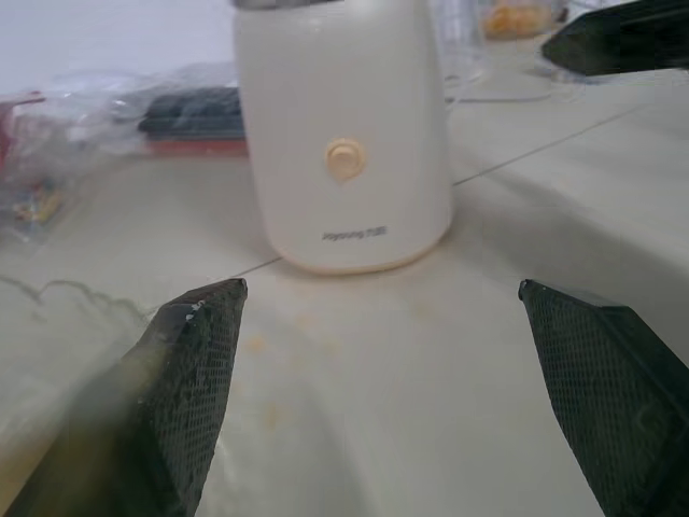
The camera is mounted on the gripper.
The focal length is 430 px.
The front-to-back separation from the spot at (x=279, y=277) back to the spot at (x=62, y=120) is 0.137 meters.
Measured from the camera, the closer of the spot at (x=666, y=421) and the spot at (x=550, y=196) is the spot at (x=666, y=421).
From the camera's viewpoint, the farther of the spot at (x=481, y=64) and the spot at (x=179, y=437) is the spot at (x=481, y=64).
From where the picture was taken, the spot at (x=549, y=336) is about 0.089 meters away.
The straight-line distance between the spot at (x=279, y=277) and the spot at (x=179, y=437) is 0.222 meters.
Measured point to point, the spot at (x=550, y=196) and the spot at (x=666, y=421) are 0.279 meters apart.
